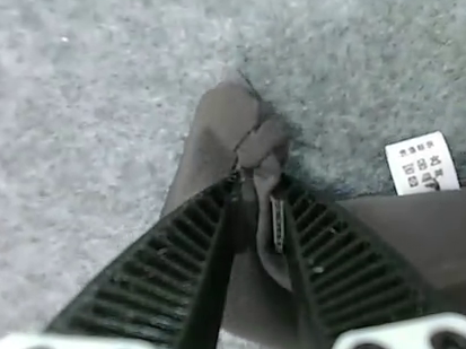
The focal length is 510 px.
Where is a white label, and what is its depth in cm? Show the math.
Pixel: (423, 163)
Edge pixels: (390, 175), (453, 158)
Size in pixels = sqrt((453 - 390)^2 + (175 - 158)^2) = 65 px
True size ≈ 1.6 cm
Depth = focal length * true size / size in pixels = 510 * 1.6 / 65 = 12.6 cm
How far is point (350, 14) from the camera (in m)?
0.115
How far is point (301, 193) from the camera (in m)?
0.119
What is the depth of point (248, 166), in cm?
12.0
